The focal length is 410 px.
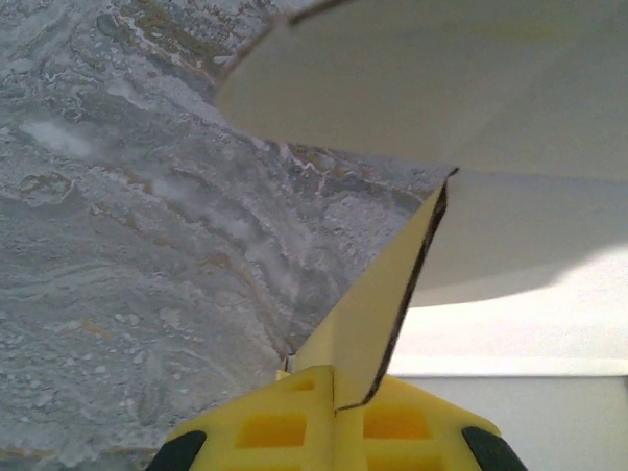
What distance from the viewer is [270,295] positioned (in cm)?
19.9

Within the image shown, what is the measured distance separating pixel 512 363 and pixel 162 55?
0.239 meters

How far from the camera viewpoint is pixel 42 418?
16.7 centimetres

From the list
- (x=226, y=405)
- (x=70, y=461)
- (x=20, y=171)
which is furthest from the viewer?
(x=20, y=171)

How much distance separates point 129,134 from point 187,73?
0.047 meters

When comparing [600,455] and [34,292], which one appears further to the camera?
[600,455]

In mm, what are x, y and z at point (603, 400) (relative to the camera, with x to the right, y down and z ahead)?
(155, 89, 214)

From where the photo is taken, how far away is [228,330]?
0.625 ft

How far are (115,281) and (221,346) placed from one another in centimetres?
5.6

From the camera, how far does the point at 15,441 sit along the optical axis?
16.3cm

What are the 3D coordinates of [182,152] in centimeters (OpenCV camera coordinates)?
(-6.7, -4.2, 21.0)

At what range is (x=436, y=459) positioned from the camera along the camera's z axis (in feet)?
0.185

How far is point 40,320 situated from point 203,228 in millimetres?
79

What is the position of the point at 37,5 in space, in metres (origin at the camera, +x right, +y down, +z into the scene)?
(-0.146, -0.121, 0.216)

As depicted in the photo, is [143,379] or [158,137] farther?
[158,137]

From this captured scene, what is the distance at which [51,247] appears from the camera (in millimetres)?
186

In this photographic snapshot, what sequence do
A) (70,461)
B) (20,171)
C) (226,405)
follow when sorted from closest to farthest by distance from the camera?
(226,405) < (70,461) < (20,171)

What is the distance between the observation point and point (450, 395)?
0.200 m

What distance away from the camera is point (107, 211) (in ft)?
0.639

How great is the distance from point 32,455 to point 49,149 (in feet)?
0.439

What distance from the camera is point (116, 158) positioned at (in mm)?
202

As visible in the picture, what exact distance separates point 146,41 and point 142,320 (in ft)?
0.492

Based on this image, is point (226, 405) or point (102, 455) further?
point (102, 455)
